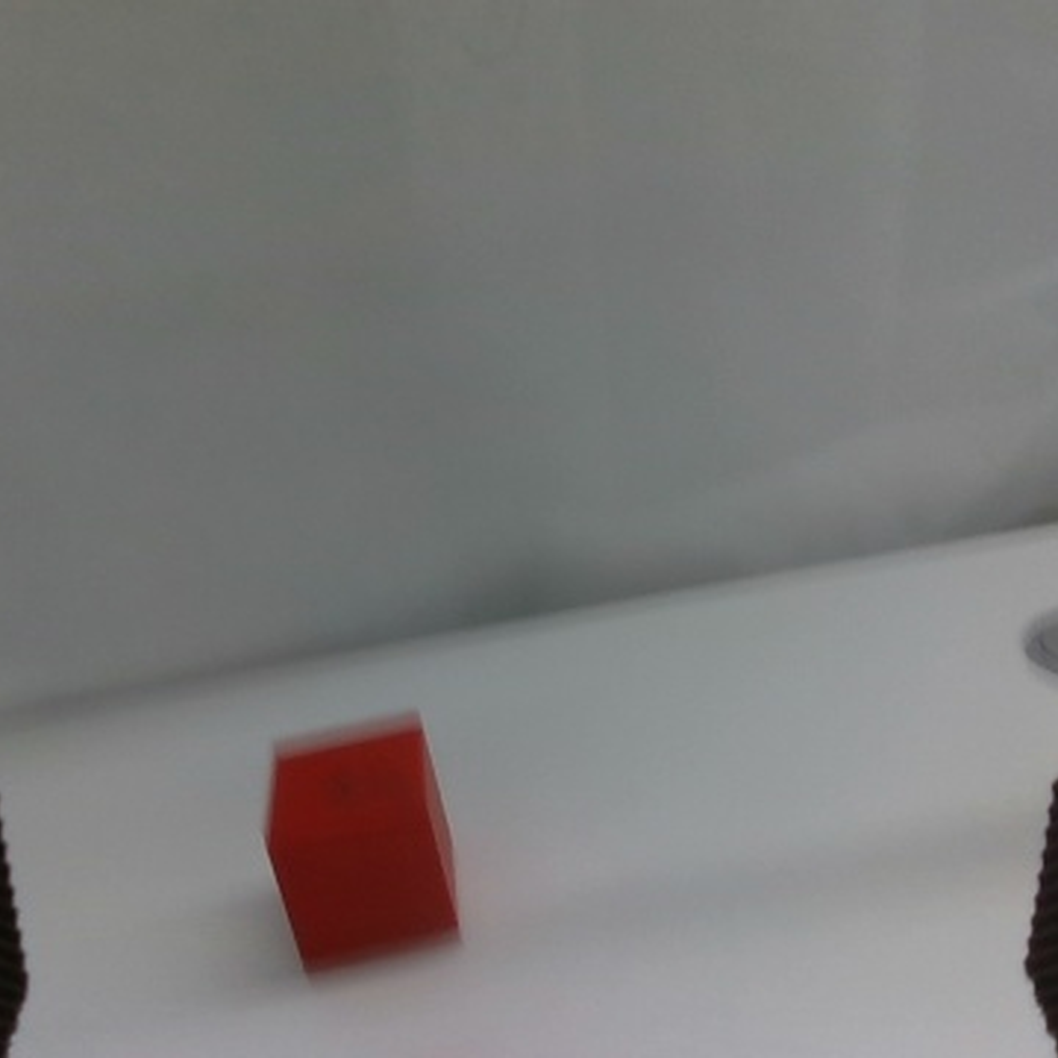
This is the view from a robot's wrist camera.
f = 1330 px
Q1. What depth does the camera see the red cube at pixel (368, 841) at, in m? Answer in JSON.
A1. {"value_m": 0.397}

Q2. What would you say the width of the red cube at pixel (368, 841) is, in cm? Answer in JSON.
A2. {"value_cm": 5.3}

